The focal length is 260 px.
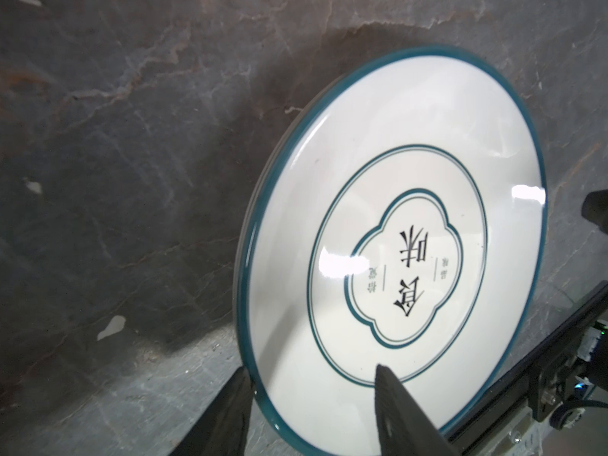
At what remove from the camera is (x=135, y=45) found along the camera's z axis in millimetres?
93

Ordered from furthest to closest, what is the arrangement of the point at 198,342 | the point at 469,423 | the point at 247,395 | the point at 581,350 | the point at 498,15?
the point at 581,350 → the point at 469,423 → the point at 498,15 → the point at 198,342 → the point at 247,395

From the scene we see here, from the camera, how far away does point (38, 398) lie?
0.324ft

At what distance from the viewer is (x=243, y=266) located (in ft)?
0.31

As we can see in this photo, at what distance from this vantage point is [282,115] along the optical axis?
4.58 inches

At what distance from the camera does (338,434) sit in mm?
126

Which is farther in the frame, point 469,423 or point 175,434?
point 469,423

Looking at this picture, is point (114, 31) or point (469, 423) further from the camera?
point (469, 423)

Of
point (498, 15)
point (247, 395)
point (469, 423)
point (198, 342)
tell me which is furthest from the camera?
point (469, 423)

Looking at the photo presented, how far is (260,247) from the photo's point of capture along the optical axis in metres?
0.10

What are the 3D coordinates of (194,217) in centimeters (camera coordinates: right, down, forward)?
(-4.6, -0.4, 10.9)

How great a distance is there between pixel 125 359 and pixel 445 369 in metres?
0.18

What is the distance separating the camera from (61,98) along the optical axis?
0.290 feet

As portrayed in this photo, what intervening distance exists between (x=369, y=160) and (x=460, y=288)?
0.11m

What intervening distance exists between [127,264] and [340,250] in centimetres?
9.1

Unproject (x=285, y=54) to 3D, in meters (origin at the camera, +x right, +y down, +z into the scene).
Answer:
(-0.008, -0.071, 0.113)

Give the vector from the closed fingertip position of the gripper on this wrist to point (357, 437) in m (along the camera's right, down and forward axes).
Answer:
(0.026, 0.053, 0.041)

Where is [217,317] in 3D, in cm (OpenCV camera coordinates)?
(-4.0, 3.9, 12.0)

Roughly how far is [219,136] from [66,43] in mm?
52

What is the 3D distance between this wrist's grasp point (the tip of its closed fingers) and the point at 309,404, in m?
0.04

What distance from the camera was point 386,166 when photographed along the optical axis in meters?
0.13

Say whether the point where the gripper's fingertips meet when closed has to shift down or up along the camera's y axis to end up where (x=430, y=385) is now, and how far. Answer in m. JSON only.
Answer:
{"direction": "down", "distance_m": 0.043}

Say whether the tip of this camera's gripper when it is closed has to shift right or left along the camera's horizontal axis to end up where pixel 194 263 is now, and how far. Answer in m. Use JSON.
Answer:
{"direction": "left", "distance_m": 0.050}

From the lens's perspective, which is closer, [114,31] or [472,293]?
[114,31]

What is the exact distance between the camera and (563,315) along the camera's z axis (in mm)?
262

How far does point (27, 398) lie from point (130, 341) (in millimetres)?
36

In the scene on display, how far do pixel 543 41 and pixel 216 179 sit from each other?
9.57 inches
